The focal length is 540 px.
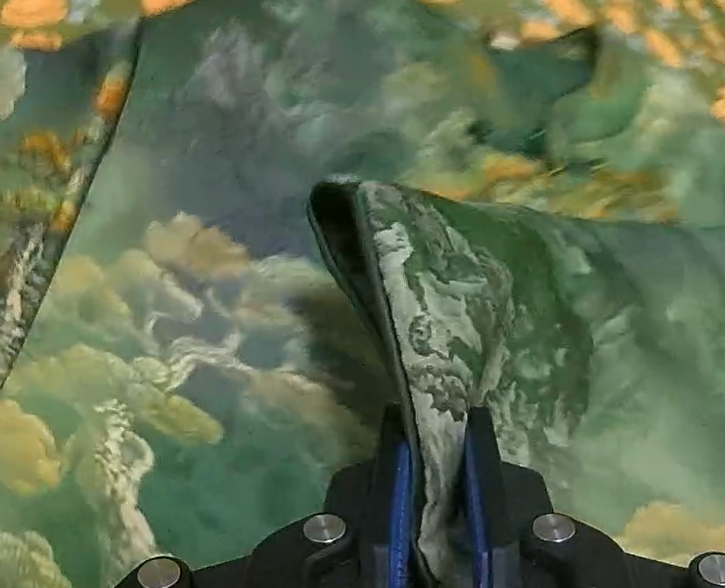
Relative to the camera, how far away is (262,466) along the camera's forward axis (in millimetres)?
151

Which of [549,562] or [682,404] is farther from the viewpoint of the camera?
[682,404]

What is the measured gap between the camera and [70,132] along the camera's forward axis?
0.176 metres

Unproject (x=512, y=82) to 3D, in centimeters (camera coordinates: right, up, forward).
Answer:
(7.1, 10.4, 24.2)

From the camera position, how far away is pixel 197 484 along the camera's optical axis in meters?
0.141

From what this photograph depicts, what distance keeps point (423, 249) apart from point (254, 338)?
0.073 metres

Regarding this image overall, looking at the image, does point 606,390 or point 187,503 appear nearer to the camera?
point 187,503

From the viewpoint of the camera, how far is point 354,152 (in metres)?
0.210

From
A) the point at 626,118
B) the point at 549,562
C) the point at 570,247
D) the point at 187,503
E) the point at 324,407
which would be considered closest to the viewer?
the point at 549,562

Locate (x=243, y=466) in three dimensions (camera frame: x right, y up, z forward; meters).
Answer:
(-0.035, -0.050, 0.149)

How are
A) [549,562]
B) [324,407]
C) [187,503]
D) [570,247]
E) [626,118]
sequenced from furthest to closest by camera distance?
[626,118], [570,247], [324,407], [187,503], [549,562]

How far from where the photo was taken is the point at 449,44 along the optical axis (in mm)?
231

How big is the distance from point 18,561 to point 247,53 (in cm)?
19.8

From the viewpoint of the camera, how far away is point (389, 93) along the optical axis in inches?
8.78

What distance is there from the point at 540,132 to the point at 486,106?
34 mm

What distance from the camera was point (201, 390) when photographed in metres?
0.156

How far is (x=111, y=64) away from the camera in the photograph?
0.189m

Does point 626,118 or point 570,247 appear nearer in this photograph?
point 570,247

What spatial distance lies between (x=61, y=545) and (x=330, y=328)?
0.109 metres

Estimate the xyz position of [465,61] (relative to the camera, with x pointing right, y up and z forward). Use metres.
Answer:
(0.045, 0.106, 0.227)

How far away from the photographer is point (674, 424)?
166 millimetres

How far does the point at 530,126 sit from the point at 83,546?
241 mm

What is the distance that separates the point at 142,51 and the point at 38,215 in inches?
3.06
